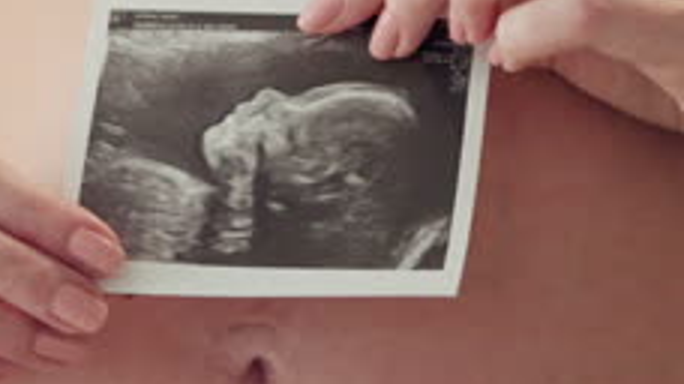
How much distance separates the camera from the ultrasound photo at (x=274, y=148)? Approximately 56.7 cm.
